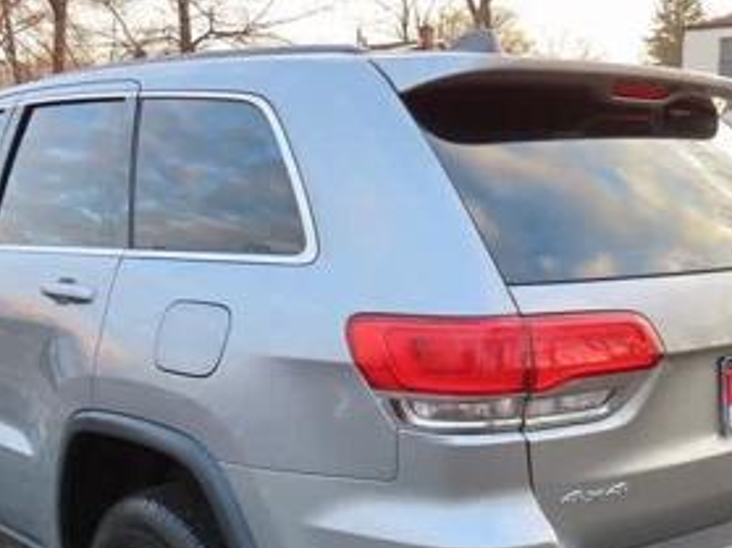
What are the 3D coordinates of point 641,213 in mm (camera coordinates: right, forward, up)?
(622, 2437, 133)

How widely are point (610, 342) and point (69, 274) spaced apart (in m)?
1.52

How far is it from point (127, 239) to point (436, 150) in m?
0.96

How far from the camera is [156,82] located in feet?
9.70

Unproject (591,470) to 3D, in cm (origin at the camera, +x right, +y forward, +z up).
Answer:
(44, 208, -39)

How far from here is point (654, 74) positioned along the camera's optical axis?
2.70 m

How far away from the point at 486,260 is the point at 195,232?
839 millimetres

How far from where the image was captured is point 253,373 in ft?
7.31

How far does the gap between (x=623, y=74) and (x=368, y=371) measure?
3.48 ft

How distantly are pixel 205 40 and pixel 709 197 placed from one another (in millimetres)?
20534

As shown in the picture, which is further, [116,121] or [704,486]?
[116,121]

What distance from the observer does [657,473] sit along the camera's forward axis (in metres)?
2.18

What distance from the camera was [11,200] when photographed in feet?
11.2

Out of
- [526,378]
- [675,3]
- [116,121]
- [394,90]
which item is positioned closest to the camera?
[526,378]

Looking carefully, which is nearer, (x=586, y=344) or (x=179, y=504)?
(x=586, y=344)

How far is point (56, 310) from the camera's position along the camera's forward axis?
2.90 m

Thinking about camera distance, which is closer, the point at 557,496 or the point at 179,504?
the point at 557,496

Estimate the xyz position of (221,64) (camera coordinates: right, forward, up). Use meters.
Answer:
(-0.36, 2.77, 0.52)

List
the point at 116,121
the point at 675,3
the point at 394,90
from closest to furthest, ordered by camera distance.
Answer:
the point at 394,90 < the point at 116,121 < the point at 675,3

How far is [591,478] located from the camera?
6.82ft

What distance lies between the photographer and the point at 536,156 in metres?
2.41

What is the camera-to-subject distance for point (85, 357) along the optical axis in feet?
8.98

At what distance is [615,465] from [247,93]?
1233mm
